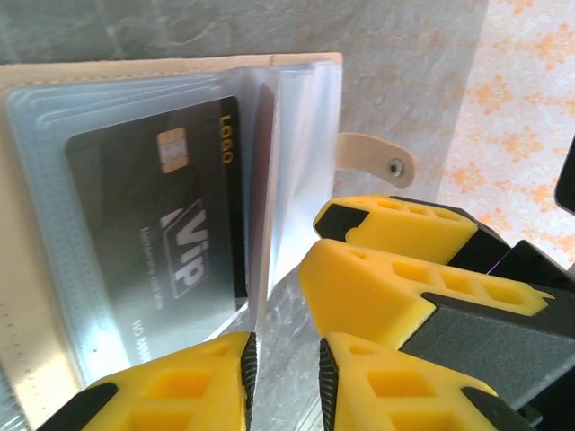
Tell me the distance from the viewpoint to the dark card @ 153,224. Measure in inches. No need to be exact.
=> Estimated at 4 in.
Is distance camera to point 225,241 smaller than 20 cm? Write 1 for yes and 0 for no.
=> 1
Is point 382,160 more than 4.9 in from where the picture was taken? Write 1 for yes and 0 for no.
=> 1
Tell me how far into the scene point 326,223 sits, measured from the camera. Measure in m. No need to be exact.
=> About 0.15 m.
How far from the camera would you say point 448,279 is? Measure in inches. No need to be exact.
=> About 4 in.
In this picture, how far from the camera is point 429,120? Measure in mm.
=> It's about 385 mm away.
